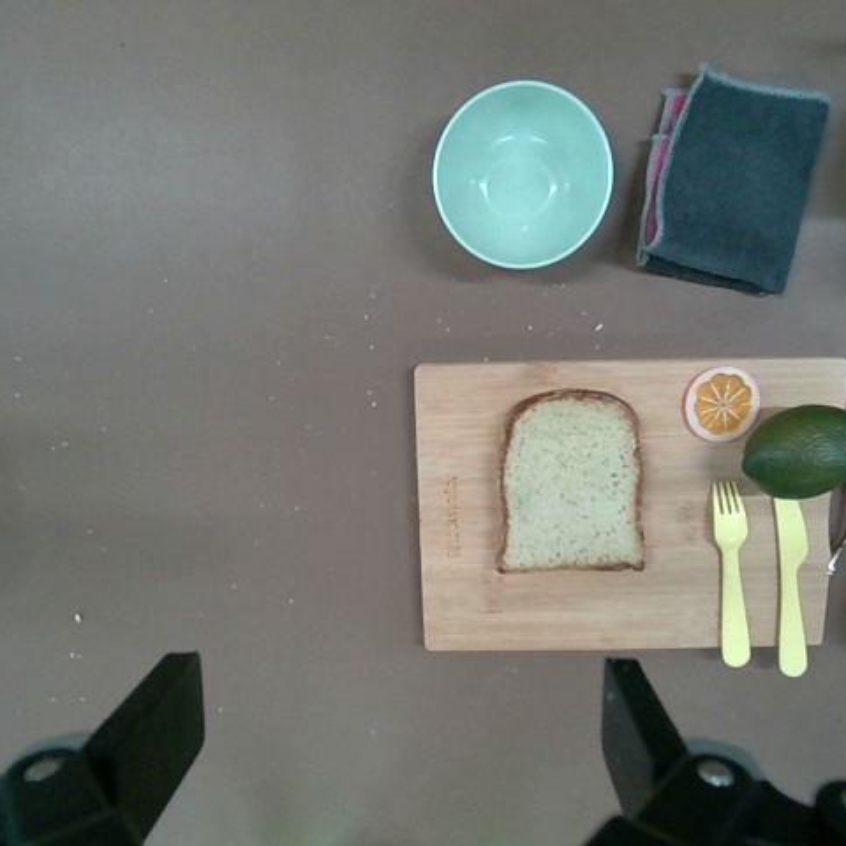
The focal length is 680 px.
the slice - width ... 10.6cm
